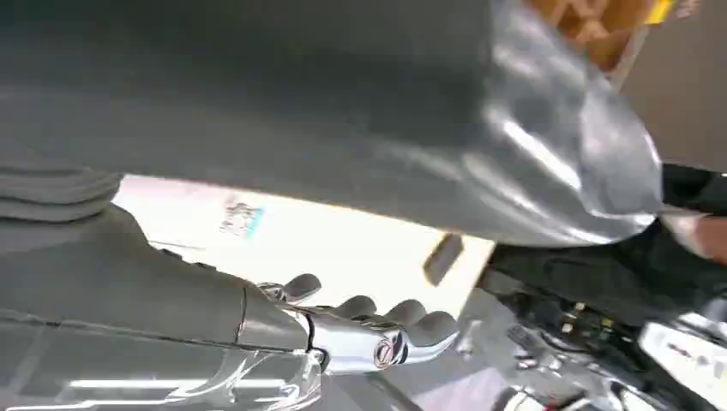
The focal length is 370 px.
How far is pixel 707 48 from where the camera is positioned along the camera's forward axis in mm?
338

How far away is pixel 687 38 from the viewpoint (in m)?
0.351

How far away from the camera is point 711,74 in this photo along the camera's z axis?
0.330 m

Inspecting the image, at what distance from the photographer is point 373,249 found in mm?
422

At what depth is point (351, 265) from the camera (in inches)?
15.77

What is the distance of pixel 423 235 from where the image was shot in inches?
19.71

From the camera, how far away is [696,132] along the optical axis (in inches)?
12.70

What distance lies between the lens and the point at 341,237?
0.368m
